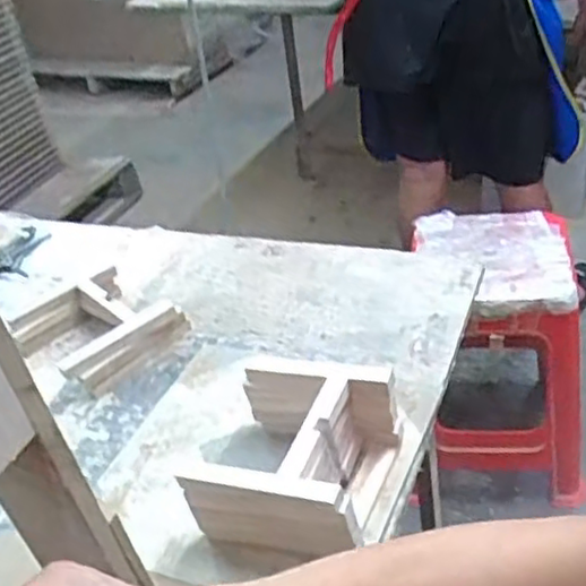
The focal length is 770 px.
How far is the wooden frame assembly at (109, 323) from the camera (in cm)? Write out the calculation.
Edge pixels: (8, 324), (189, 327)
True span ≈ 22.2 cm
Span in pixels = √((189 - 8)² + (327 - 324)²) = 181 px
Depth = focal length · true span / span in pixels = 770 · 22.2 / 181 = 94.4 cm
